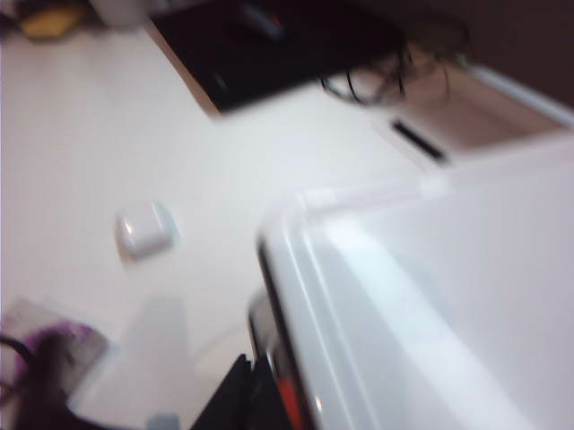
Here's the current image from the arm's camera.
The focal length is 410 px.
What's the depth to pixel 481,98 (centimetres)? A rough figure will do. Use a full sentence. Seen from the camera, pixel 481,98 lies at a depth of 47 cm.
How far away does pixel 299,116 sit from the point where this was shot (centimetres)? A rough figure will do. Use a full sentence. The estimated depth of pixel 299,116 from the camera is 48 cm.
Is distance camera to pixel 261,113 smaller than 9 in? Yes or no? no
